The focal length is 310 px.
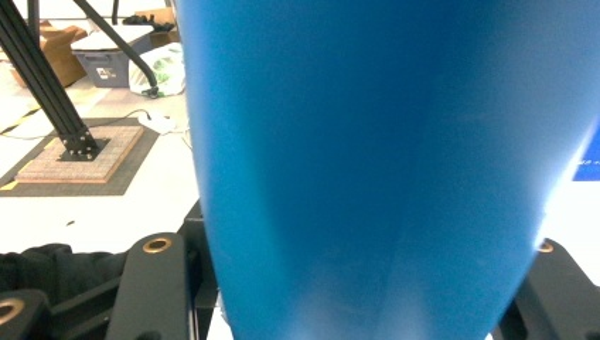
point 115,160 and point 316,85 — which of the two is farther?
point 115,160

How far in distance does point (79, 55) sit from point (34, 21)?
696 millimetres

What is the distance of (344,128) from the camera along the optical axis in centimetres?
3.8

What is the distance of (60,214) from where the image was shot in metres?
1.213

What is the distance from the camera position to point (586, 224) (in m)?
0.285

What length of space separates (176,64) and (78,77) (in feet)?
2.639

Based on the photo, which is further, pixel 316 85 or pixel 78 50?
pixel 78 50

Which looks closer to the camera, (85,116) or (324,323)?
(324,323)

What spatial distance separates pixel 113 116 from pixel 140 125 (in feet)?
0.755

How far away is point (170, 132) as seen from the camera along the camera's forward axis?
1673 mm

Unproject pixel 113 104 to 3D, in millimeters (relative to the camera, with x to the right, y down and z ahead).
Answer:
(-1179, -416, 1943)

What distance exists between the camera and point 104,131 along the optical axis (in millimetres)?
1684

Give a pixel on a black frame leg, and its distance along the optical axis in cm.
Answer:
(48, 85), 127.4 cm

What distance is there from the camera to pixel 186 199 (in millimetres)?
1265

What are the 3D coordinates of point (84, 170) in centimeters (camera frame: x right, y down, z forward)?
(-99.8, 0.5, 141.6)

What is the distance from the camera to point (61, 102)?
1337 millimetres

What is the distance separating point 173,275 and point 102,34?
2755 mm

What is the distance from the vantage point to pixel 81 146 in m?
1.470
